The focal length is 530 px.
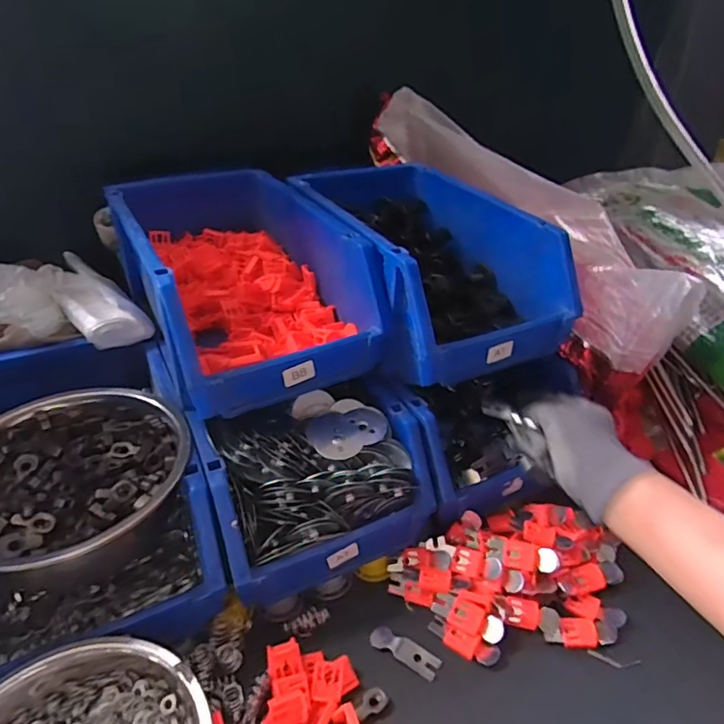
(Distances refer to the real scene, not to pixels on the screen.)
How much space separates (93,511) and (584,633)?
0.45 meters

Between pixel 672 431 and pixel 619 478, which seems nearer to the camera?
pixel 619 478

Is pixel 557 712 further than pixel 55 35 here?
No

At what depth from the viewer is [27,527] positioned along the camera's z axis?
0.41 m

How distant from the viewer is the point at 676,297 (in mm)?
535

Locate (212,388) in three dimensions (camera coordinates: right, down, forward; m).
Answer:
(-0.127, 0.022, 0.450)

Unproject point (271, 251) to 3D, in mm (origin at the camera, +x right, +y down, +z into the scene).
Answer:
(-119, -146, 699)

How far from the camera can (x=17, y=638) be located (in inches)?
16.92

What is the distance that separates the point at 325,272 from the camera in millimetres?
627

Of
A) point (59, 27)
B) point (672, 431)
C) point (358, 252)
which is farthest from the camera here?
point (59, 27)

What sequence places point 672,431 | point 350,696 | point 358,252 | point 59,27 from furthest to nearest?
point 59,27 → point 672,431 → point 358,252 → point 350,696

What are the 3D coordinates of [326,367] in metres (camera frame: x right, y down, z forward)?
(-0.034, 0.005, 0.508)

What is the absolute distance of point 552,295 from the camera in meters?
0.60

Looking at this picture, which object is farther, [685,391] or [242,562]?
[685,391]

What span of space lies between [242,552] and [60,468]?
18.4 cm

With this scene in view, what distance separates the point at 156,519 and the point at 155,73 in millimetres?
1048

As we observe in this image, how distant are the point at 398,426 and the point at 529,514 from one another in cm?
18.1

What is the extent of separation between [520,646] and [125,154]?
48.25 inches

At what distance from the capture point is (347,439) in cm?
50.4

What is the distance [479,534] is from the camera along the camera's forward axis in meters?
0.54

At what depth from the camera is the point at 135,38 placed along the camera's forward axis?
112.9 cm

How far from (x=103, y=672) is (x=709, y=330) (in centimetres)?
75.4

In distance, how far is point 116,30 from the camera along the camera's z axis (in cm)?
111.3
